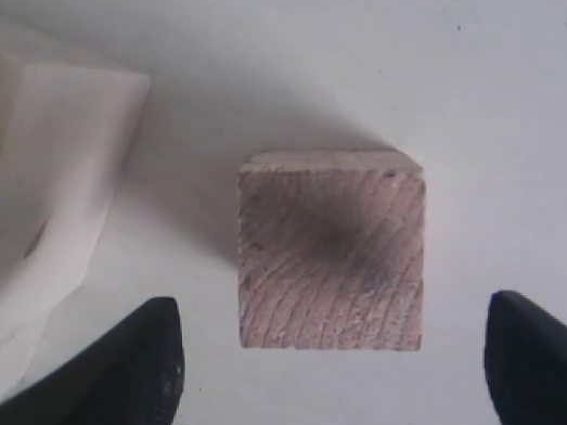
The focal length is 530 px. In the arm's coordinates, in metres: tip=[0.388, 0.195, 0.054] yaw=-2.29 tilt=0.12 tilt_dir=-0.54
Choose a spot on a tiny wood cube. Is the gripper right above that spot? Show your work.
Tiny wood cube: pixel (331, 241)
Where the gripper would land: (333, 290)
Error right in the picture ~ -0.001 m
Error up in the picture ~ 0.014 m
Picture right, in the arm's axes = (cos(yaw), sin(yaw)) = (cos(-2.29), sin(-2.29)) = (-0.659, -0.752)
Picture up, in the arm's axes = (-sin(yaw), cos(yaw)) = (0.752, -0.659)
Move = error right * picture right + error up * picture up = -0.001 * (-0.659, -0.752) + 0.014 * (0.752, -0.659) = (0.011, -0.008) m
New position = tip + move = (0.388, 0.195) + (0.011, -0.008) = (0.399, 0.187) m
Distance to move = sqrt(0.011**2 + (-0.008)**2) = 0.014 m
Lined up (within 0.02 m)? 0.014 < 0.02, so yes
